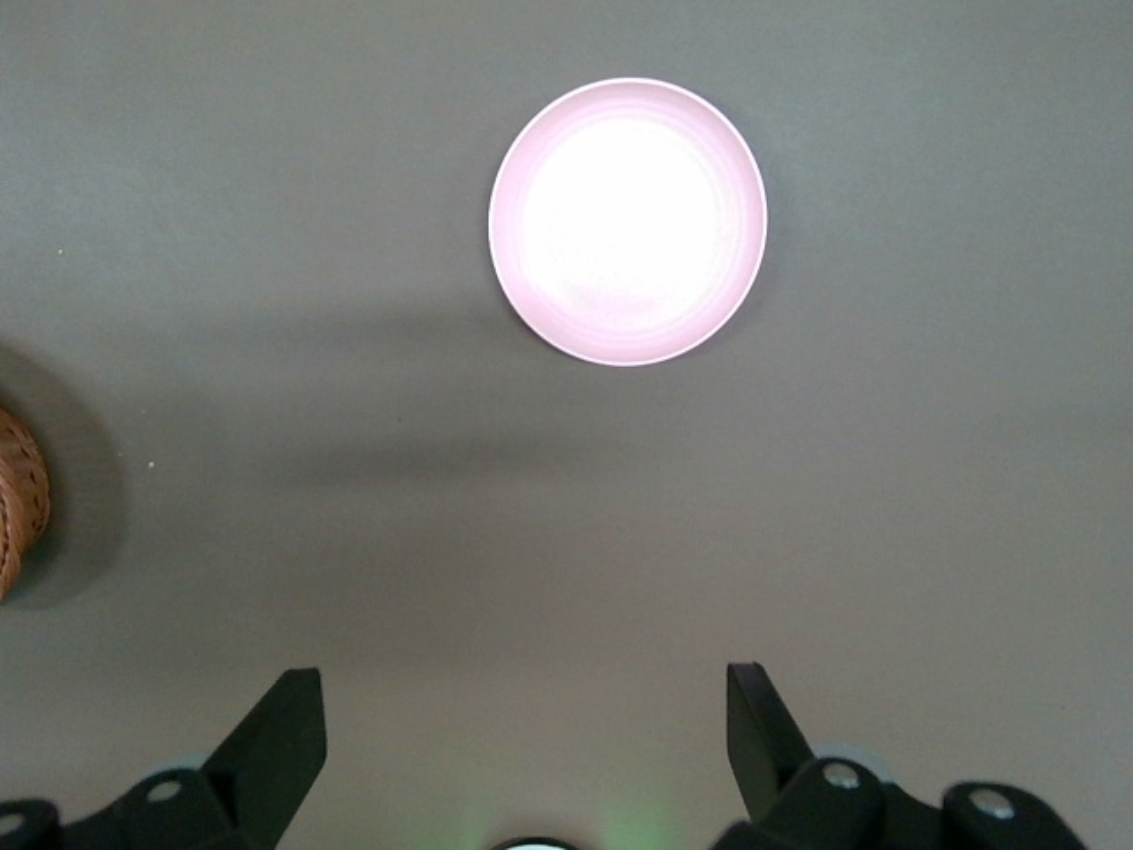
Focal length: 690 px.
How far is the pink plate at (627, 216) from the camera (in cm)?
47.8
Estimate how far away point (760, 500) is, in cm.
56.0
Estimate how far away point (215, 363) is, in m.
0.546
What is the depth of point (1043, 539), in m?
0.560
